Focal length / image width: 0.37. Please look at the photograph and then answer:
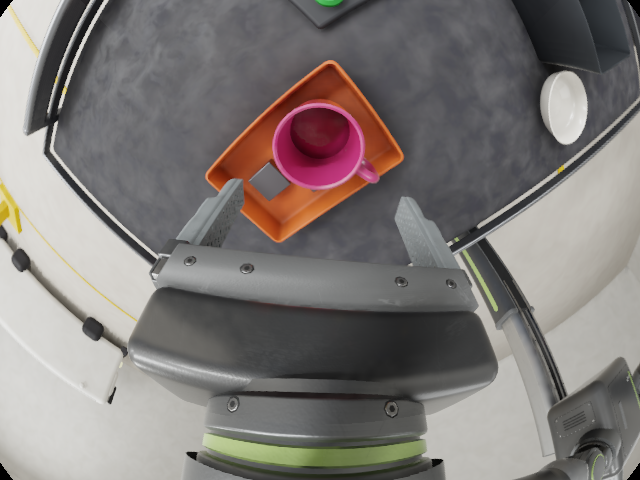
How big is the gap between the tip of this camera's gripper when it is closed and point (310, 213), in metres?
0.177

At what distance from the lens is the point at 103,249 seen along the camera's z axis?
167.2 cm

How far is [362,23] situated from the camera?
0.650 feet

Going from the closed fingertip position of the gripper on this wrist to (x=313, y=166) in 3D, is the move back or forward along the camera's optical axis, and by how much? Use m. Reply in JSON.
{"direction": "forward", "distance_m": 0.107}

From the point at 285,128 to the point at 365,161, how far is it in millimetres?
103

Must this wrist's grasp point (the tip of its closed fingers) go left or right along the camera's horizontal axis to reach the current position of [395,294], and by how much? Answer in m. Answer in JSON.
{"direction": "right", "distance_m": 0.022}

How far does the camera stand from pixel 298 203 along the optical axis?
362mm

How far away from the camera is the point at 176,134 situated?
286 mm

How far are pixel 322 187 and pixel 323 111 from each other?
104 millimetres

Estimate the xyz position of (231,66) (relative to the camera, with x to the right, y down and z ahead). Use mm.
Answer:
(-115, -226, 233)

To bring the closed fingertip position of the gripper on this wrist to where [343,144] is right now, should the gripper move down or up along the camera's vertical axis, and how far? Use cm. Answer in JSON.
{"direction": "up", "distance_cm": 9.1}

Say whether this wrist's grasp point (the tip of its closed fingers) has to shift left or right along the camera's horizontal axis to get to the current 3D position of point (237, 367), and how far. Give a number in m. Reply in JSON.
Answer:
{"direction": "left", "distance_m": 0.020}

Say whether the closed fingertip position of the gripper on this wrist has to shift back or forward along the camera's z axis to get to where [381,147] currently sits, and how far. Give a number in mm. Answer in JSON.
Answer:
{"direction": "forward", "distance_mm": 141}

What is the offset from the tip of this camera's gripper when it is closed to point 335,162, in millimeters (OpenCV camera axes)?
(17, -63, 106)

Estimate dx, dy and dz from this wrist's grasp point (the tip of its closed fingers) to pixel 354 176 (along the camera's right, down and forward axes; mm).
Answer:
(47, -61, 160)

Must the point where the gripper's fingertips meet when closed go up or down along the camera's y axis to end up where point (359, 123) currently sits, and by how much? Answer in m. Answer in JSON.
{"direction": "up", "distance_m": 0.126}

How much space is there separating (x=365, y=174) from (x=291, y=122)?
0.380ft

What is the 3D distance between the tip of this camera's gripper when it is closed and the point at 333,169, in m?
0.107

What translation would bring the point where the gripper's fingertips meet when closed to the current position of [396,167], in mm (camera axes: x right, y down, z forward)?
(112, -78, 162)

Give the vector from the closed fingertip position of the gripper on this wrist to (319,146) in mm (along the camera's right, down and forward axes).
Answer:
(-2, -89, 119)
